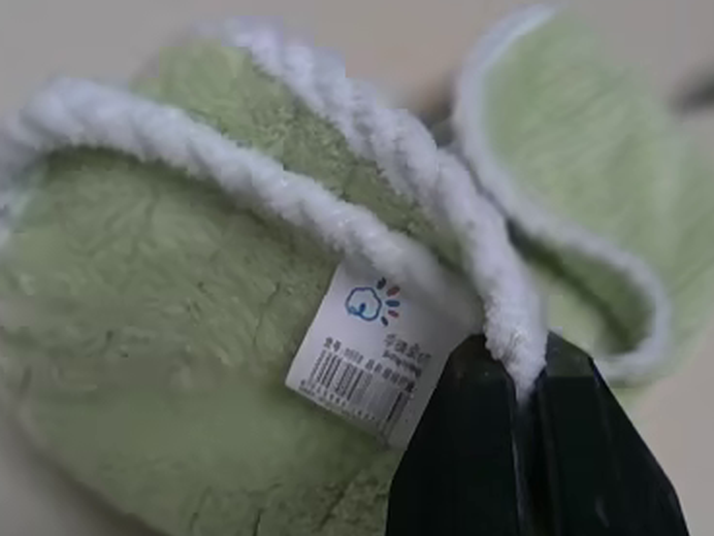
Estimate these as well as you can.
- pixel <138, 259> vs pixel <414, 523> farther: Pixel <138, 259>
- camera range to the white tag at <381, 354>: 12 cm
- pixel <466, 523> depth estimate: 7 cm
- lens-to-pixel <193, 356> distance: 13 cm
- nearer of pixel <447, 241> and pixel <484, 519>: Pixel <484, 519>
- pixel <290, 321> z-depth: 13 cm
